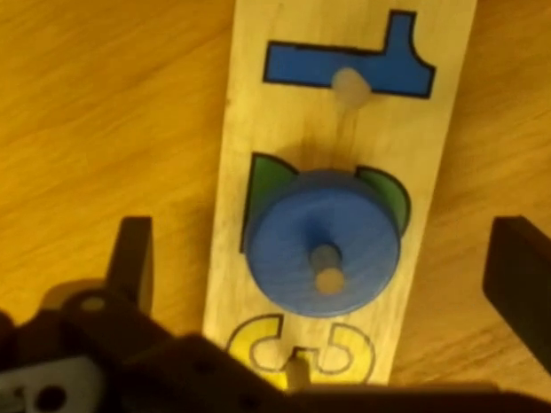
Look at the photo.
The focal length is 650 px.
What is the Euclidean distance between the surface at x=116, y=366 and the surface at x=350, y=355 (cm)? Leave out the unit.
10.2
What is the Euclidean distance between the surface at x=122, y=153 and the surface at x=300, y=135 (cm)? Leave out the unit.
4.8
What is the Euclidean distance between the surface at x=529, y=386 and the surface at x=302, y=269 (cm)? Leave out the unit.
9.2
